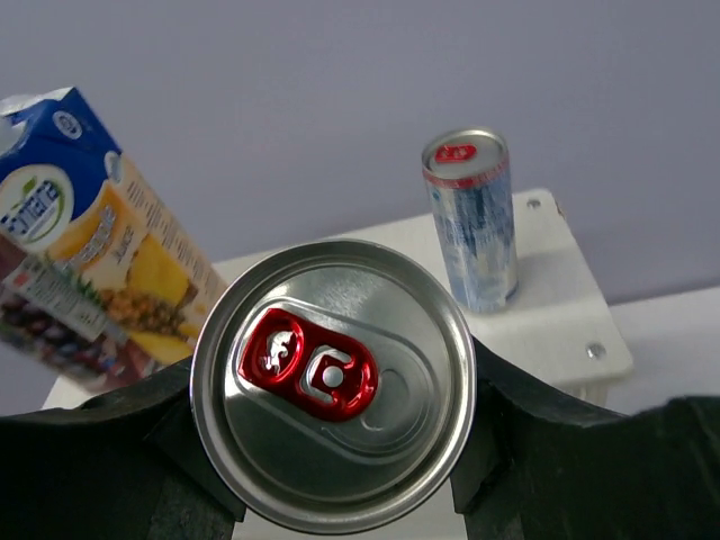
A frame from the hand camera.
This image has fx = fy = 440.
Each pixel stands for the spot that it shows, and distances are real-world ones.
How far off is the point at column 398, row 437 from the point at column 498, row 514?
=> Approx. 0.021 metres
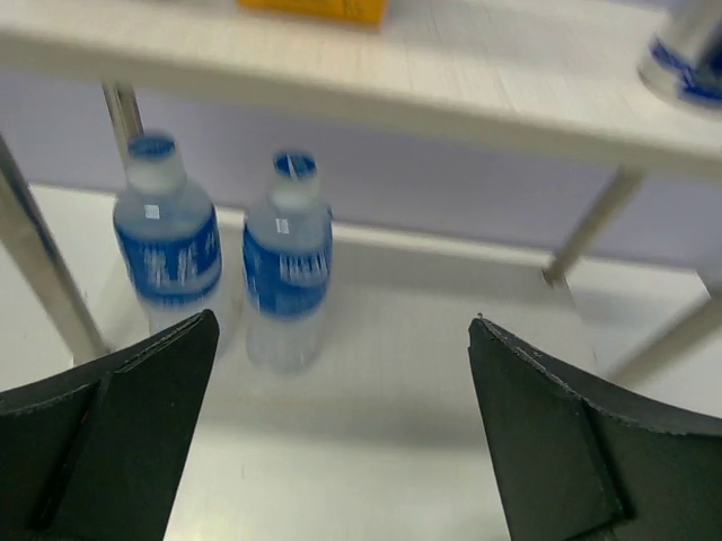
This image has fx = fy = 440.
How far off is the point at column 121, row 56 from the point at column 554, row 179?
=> Approx. 0.511 metres
